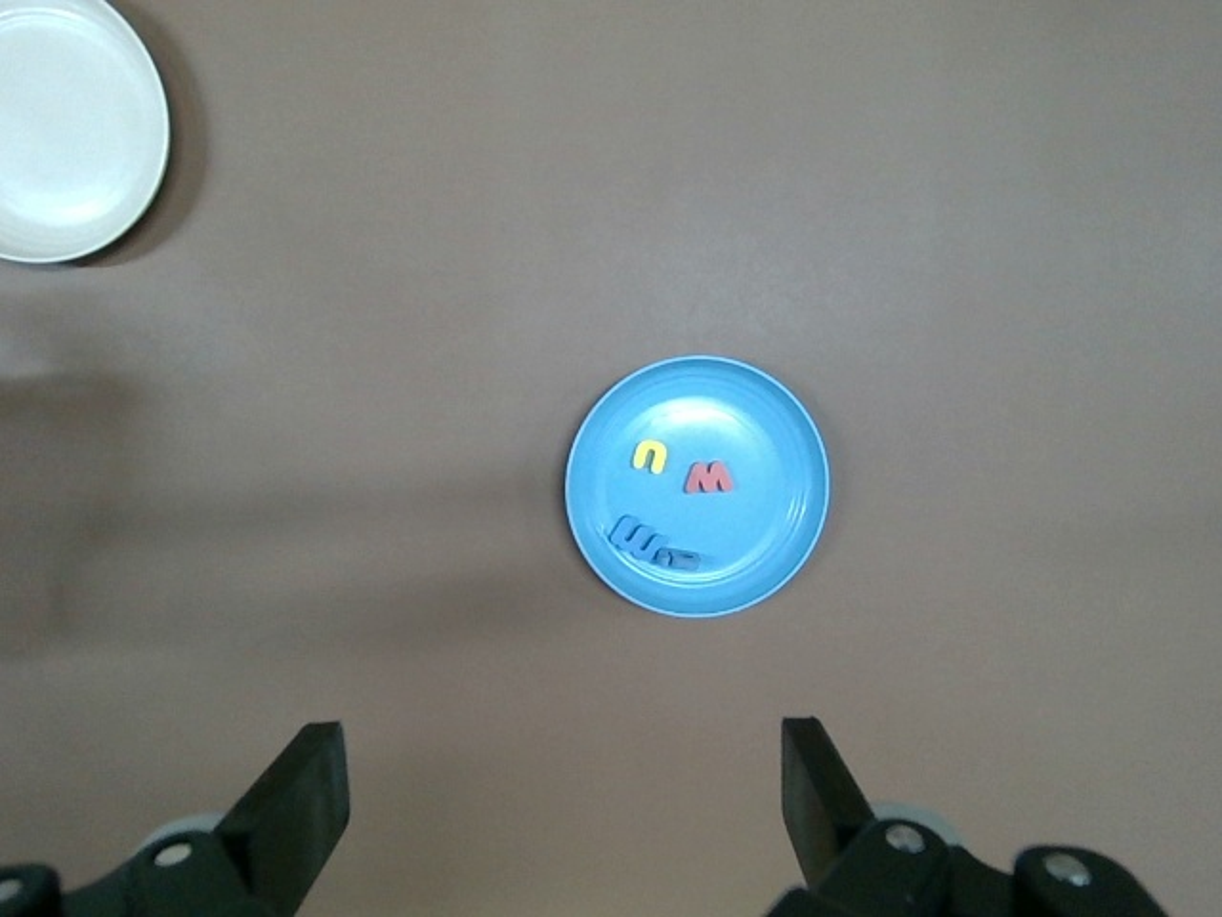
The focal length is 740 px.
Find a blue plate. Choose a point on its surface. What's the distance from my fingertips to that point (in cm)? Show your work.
Where the fingertips would meet: at (566, 730), depth ≈ 16.4 cm
Blue plate: at (697, 459), depth ≈ 56.9 cm
Ahead = object depth - fingertip depth = 56.9 - 16.4 = 40.5 cm
Right of the fingertips ≈ 7.4 cm
Down from the fingertips ≈ -6.1 cm
Total distance = √(ahead² + right² + down²) = √(40.5² + 7.4² + (-6.1)²) = 41.6 cm
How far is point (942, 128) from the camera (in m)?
0.55
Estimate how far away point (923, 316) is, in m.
0.56
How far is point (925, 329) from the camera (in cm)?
56.4
